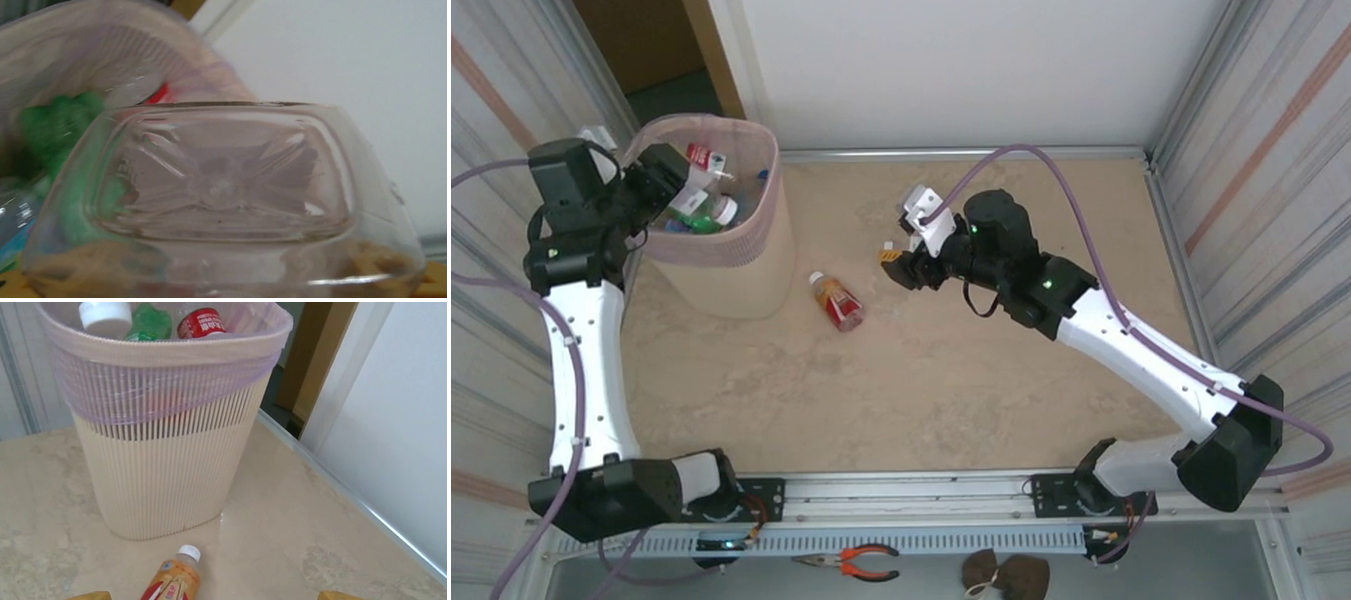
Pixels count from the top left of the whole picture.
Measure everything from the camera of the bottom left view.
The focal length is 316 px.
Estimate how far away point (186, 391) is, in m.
0.28
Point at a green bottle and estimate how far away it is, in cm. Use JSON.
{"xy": [146, 322], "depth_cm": 41.7}
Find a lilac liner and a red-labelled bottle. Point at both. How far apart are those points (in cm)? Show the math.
Lilac liner: pixel (158, 378), depth ≈ 26.3 cm
Red-labelled bottle: pixel (200, 322), depth ≈ 40.6 cm
Offset across the image ≈ 12.8 cm
Depth offset = 40.6 − 26.3 = 14.3 cm
Total distance = √(offset across the image² + depth offset²) = √(12.8² + 14.3²) = 19.2 cm
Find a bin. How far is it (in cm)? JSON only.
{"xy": [166, 462], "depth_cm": 35.1}
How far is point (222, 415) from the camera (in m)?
0.33
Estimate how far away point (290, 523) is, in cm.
53.6
